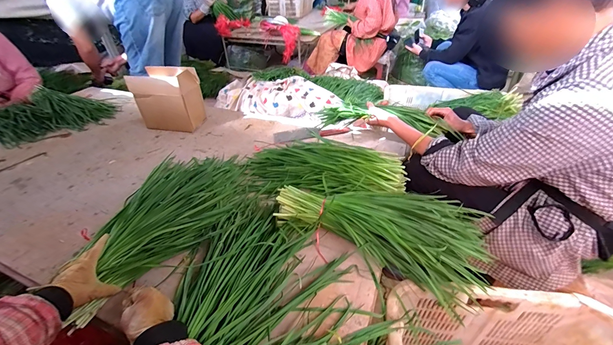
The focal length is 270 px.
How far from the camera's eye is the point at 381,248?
585mm

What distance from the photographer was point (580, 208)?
0.622 metres

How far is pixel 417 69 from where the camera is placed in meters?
2.203

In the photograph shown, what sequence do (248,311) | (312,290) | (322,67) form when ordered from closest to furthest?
(248,311), (312,290), (322,67)

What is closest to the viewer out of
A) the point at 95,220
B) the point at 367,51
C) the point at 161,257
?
the point at 161,257

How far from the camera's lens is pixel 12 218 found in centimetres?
74.6

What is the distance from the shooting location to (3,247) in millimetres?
667

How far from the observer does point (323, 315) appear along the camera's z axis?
512mm

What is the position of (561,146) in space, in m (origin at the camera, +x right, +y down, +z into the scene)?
(0.532, -0.054, 0.561)

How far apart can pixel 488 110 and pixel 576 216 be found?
67.9cm

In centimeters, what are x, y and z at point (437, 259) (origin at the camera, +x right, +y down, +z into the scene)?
(26.7, 17.9, 55.0)

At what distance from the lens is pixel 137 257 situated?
565mm

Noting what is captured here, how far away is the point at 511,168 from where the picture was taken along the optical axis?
624 mm

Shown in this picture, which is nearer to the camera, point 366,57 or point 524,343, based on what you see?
point 524,343

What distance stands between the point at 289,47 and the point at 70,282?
6.940ft

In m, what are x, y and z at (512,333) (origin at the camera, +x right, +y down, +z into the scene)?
(0.493, 0.385, 0.643)

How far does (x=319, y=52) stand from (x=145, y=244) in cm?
204.4

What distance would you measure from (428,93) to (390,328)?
1355mm

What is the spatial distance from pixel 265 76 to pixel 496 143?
1.575m

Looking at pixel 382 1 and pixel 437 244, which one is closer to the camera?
pixel 437 244

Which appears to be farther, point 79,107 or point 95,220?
point 79,107

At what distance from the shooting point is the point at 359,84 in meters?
1.810

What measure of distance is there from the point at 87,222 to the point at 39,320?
15.50 inches
